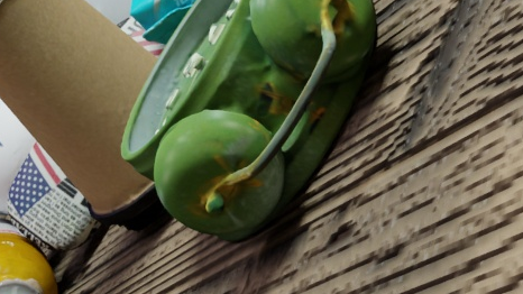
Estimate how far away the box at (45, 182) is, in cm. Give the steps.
Edges: (162, 44), (25, 231)
Real size ≈ 14.8 cm
Size in pixels = sqrt((162 - 25)^2 + (231 - 44)^2) = 232 px
Focal length ≈ 1030 px
Depth = focal length * real size / size in pixels = 1030 * 14.8 / 232 = 65.7 cm
